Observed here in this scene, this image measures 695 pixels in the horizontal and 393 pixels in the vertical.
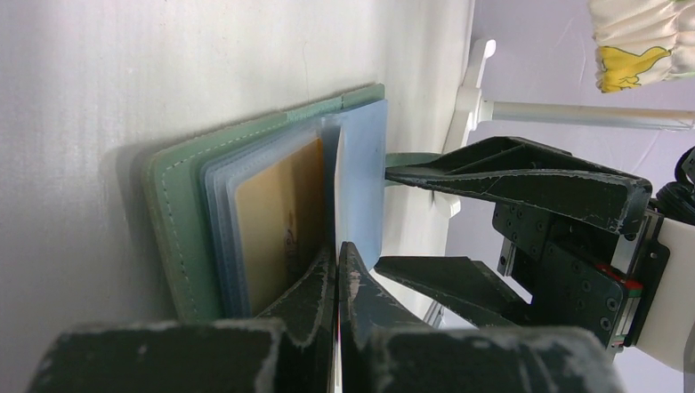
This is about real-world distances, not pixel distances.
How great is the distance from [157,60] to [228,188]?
3.0cm

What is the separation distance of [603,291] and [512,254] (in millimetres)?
73

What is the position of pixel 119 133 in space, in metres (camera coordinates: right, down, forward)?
(-0.044, -0.012, 0.074)

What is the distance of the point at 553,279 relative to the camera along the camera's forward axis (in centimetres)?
19.9

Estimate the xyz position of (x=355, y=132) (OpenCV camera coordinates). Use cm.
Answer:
(0.3, -2.7, 16.2)

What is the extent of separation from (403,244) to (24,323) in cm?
27.7

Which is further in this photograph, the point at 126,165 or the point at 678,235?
the point at 678,235

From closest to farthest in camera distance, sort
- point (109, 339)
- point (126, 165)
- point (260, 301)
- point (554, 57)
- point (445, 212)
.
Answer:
point (109, 339) → point (126, 165) → point (260, 301) → point (445, 212) → point (554, 57)

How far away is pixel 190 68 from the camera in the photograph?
3.47 inches

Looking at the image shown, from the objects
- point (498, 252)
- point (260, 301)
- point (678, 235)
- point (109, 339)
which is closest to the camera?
point (109, 339)

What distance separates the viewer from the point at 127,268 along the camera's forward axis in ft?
0.257

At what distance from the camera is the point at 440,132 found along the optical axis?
16.68 inches

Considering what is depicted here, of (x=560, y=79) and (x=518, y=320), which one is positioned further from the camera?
(x=560, y=79)

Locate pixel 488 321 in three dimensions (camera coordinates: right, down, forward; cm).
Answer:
(7.5, 6.6, 20.2)

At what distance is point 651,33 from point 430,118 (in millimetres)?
202

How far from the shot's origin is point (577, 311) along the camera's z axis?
18.2cm

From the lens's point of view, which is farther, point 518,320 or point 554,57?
point 554,57

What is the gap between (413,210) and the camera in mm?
338

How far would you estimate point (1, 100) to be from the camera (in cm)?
5.6

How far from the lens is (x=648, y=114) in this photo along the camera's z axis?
0.437 metres

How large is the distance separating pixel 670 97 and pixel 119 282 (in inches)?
27.24

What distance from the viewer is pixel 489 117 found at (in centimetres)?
50.3
